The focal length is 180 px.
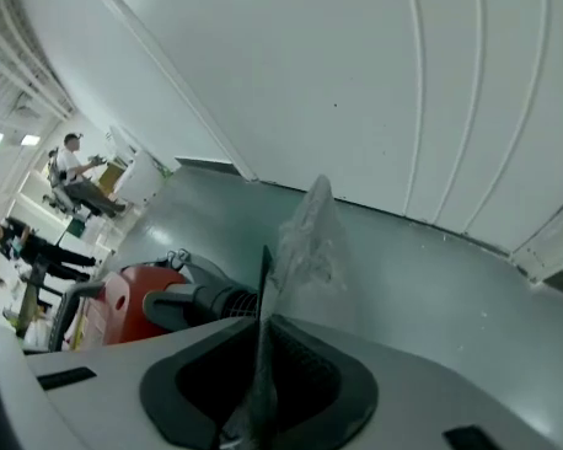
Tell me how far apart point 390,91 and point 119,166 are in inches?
145.31

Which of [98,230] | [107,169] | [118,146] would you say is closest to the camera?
[118,146]

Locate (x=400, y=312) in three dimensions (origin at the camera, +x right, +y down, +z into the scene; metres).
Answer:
(0.269, 0.195, 0.361)

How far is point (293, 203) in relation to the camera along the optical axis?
2.134 feet

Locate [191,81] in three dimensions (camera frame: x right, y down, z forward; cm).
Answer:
(-25.8, -42.4, 43.2)

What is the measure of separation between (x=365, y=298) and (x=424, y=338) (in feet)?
0.53

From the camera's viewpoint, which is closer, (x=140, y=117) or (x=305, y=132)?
(x=305, y=132)

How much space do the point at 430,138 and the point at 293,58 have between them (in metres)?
0.27

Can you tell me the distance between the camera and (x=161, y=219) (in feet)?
3.54

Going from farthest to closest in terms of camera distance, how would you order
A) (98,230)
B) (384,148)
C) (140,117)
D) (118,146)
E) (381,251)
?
1. (98,230)
2. (118,146)
3. (140,117)
4. (381,251)
5. (384,148)

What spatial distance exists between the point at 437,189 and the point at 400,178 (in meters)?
0.08

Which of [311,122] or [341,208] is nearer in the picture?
[311,122]

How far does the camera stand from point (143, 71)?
49.1cm

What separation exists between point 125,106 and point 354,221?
1.60 m

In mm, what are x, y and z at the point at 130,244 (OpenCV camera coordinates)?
(-1128, 143, 1149)

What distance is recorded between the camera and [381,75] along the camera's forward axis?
217 millimetres

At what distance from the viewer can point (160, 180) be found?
7.021 feet

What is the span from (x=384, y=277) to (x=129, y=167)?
2838mm

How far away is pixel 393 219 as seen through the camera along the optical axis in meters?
0.47

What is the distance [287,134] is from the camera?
1.486 ft

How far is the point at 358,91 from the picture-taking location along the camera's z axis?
262 mm

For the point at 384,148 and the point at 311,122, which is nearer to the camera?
the point at 384,148

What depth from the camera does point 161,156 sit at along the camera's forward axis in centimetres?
167.8
